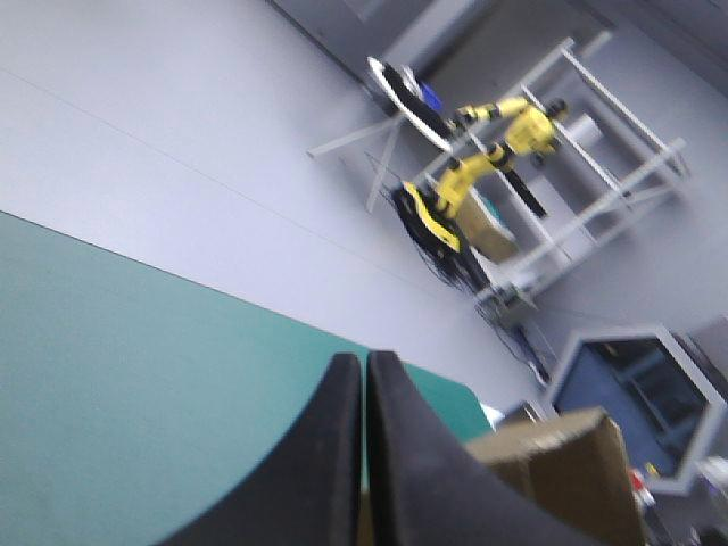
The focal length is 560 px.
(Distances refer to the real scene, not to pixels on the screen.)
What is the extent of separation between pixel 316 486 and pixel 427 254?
4328 millimetres

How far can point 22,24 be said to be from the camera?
2288 mm

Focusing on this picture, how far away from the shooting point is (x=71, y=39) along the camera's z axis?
2.49 metres

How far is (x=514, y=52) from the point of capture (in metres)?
5.40

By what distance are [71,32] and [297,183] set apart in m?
1.35

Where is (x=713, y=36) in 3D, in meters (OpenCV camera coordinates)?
(2.769, -1.630, 4.442)

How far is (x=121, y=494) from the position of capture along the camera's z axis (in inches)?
16.25

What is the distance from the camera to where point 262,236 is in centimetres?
260.9

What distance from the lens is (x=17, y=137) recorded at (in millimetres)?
1836

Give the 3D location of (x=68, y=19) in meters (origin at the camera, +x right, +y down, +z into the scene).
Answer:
(-1.324, -1.027, 2.590)

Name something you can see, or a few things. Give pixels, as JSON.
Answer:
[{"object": "box", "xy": [569, 466]}]

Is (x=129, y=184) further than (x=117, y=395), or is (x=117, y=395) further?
(x=129, y=184)

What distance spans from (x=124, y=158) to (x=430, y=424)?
2335mm

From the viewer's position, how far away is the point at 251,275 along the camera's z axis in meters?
2.33

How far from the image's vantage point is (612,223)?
4.57m

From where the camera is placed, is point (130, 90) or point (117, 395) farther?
point (130, 90)

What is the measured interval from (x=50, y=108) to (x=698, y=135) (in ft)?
14.51

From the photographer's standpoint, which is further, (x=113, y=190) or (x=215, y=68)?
(x=215, y=68)
